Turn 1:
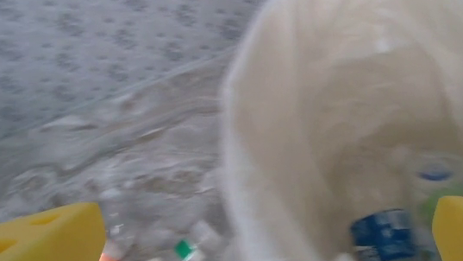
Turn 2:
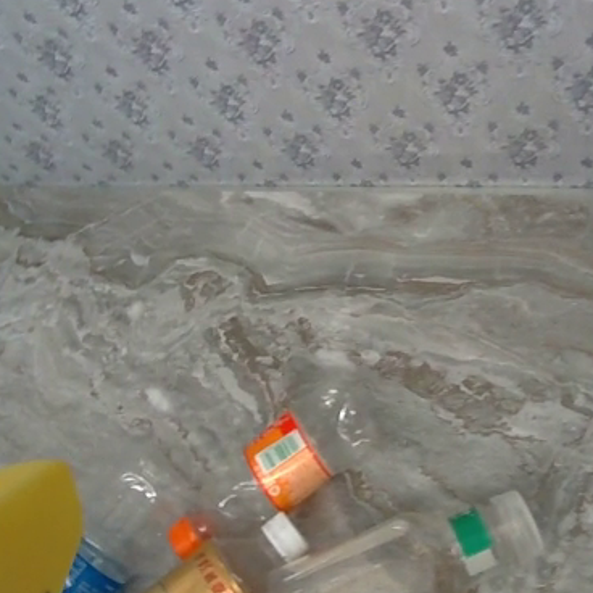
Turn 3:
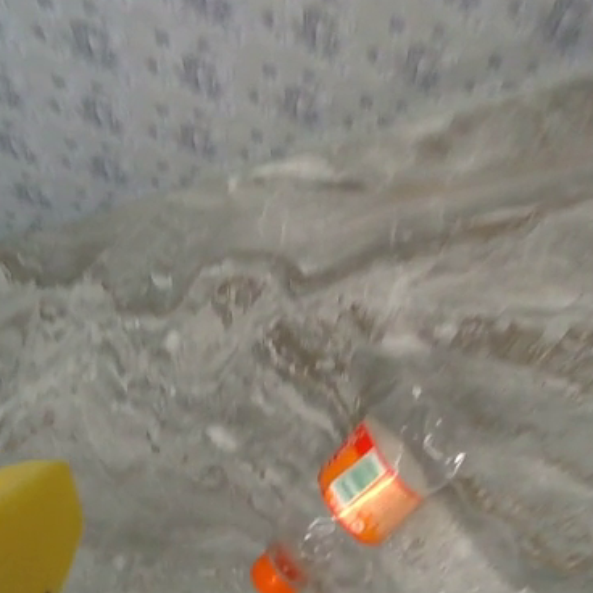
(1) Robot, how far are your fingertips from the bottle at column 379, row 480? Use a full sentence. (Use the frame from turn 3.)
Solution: The gap from the gripper tips to the bottle at column 379, row 480 is around 26 cm.
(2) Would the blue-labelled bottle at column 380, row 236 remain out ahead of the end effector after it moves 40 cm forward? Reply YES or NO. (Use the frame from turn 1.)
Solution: NO
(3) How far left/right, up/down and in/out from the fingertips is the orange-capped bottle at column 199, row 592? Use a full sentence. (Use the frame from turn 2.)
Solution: For the tool tip to get to the orange-capped bottle at column 199, row 592, move it 11 cm left, 27 cm down and 17 cm forward.
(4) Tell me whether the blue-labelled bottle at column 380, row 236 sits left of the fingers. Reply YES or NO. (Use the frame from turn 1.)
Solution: NO
